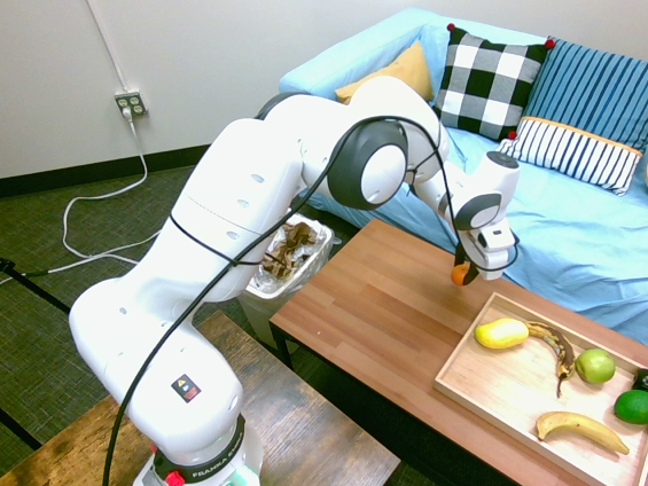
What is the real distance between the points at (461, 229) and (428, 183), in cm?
22.8
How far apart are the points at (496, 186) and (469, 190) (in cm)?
5.5
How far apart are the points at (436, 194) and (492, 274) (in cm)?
23.2
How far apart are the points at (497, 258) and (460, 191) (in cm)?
18.8
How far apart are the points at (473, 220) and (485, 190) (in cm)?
6.1
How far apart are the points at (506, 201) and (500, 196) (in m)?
0.044
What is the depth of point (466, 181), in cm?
87.7
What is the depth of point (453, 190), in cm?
87.2
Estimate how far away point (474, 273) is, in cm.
109.0
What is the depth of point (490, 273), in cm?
98.7
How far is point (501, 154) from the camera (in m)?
0.899
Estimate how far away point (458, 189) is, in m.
0.869
